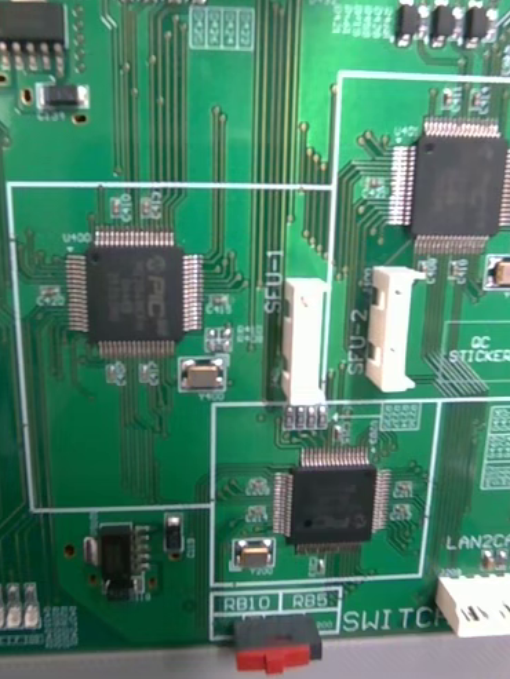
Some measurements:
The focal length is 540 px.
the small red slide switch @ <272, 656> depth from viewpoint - 6.2 centimetres.
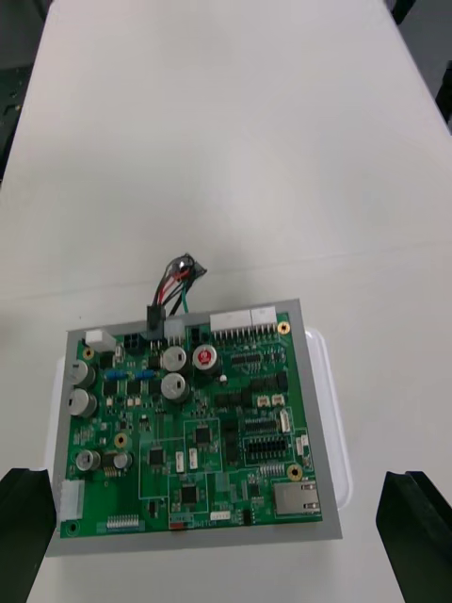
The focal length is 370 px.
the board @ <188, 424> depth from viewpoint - 26.0 centimetres.
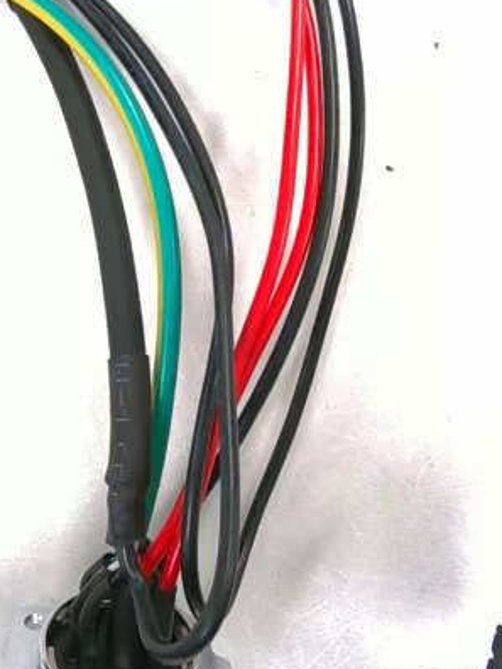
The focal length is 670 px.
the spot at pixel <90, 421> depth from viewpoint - 10.9 centimetres.
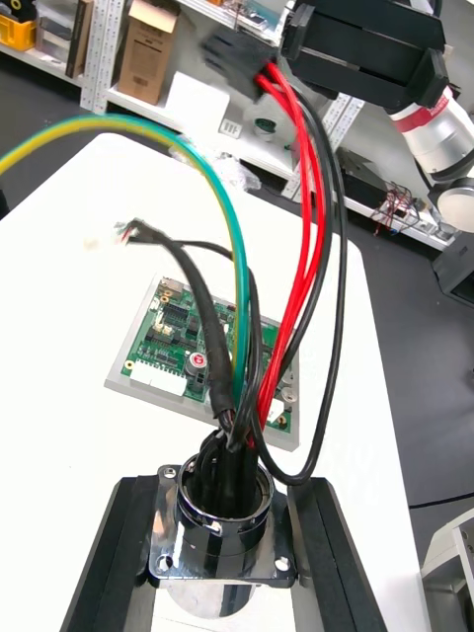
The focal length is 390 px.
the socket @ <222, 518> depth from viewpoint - 9.1 centimetres.
